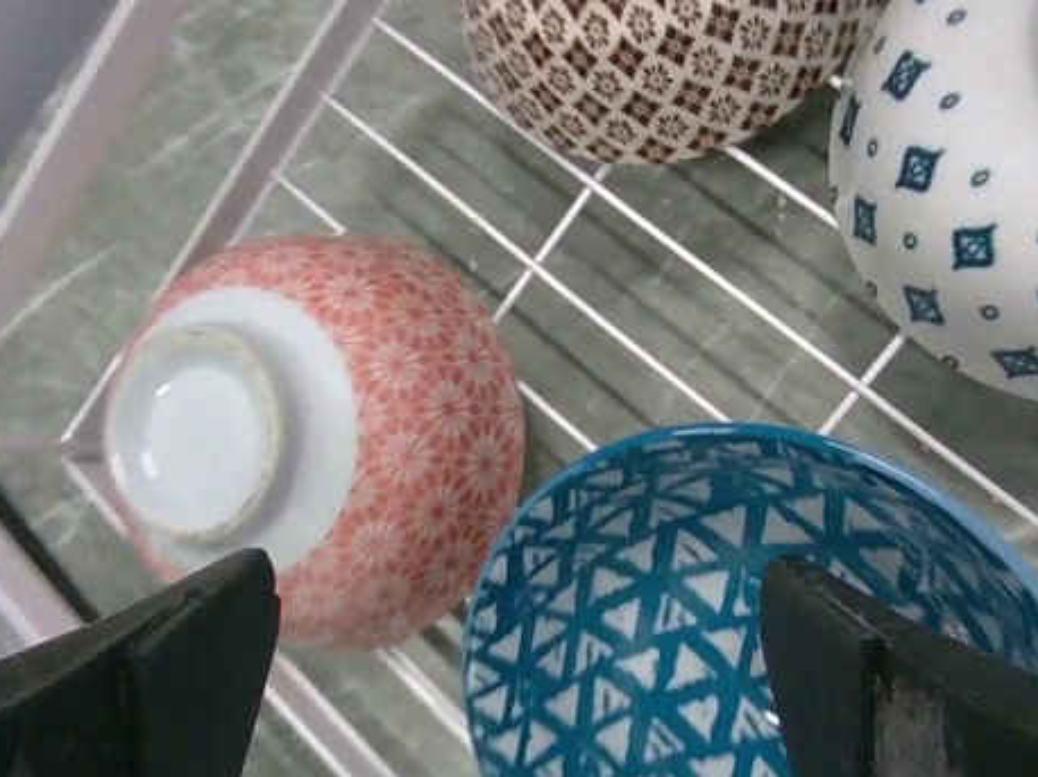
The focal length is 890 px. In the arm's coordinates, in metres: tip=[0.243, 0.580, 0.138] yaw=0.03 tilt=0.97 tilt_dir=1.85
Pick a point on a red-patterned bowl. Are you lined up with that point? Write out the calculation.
Red-patterned bowl: at (313, 404)
Spot straight below the gripper: (608, 551)
Gap right in the picture ≈ -0.061 m
Gap up in the picture ≈ 0.032 m
Picture right, in the arm's axes = (cos(yaw), sin(yaw)) = (cos(0.03), sin(0.03)) = (1.000, 0.030)
Picture up, in the arm's axes = (-sin(yaw), cos(yaw)) = (-0.030, 1.000)
Move = gap right × picture right + gap up × picture up = -0.061 × (1.000, 0.030) + 0.032 × (-0.030, 1.000) = (-0.062, 0.030) m
New position = tip + move = (0.243, 0.580) + (-0.062, 0.030) = (0.181, 0.610) m
Distance to move = √((-0.062)² + 0.030²) = 0.069 m
Lined up (within 0.02 m)? 0.069 ≥ 0.02, so no
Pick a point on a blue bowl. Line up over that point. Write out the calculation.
Blue bowl: at (615, 687)
Spot straight below the gripper: (608, 551)
Gap right in the picture ≈ -0.004 m
Gap up in the picture ≈ -0.032 m
Picture right, in the arm's axes = (cos(yaw), sin(yaw)) = (cos(0.03), sin(0.03)) = (1.000, 0.030)
Picture up, in the arm's axes = (-sin(yaw), cos(yaw)) = (-0.030, 1.000)
Move = gap right × picture right + gap up × picture up = -0.004 × (1.000, 0.030) + (-0.032) × (-0.030, 1.000) = (-0.003, -0.032) m
New position = tip + move = (0.243, 0.580) + (-0.003, -0.032) = (0.240, 0.548) m
Distance to move = √((-0.003)² + (-0.032)²) = 0.032 m
Lined up before the move (within 0.02 m)? 0.032 ≥ 0.02, so no
